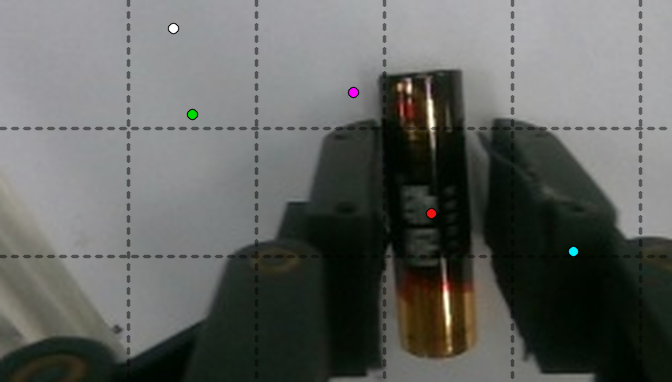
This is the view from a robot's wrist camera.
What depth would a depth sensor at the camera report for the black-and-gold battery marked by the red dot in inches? 3.4 in, roughly.
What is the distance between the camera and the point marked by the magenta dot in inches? That's 4.2 in.
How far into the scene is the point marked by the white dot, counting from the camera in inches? It's 4.3 in away.
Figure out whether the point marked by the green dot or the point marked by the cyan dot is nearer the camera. The closer one is the point marked by the cyan dot.
